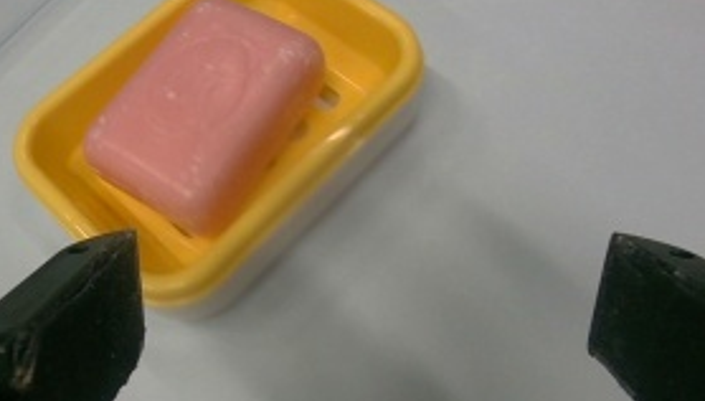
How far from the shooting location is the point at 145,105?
0.175 m

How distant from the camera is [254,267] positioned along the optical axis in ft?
0.578

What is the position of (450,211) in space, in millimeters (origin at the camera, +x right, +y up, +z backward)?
(35, -4, -203)

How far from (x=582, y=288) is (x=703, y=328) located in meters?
0.122

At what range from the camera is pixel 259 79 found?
0.586 feet

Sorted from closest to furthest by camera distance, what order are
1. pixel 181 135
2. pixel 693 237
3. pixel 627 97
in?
pixel 181 135 → pixel 693 237 → pixel 627 97

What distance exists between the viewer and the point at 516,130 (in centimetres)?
21.7

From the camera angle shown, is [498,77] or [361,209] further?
[498,77]

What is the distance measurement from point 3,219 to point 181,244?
0.261 ft

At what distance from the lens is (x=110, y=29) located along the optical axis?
0.800 ft

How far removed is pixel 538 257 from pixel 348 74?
0.317 feet

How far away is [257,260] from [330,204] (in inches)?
1.59

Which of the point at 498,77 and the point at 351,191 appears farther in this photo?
the point at 498,77

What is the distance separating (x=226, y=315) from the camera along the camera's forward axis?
0.616 feet

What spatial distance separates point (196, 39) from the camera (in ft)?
0.611

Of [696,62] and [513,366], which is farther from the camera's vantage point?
[696,62]

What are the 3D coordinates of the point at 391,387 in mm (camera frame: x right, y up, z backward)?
(13, -61, -177)

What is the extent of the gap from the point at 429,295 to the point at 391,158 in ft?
0.180

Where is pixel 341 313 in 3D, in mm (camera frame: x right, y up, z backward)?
(-4, -39, -188)

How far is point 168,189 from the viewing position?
16.5 centimetres

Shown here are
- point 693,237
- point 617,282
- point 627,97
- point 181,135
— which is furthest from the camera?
point 627,97

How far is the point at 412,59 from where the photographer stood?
0.186 m

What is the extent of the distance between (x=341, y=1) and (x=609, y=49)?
111 mm
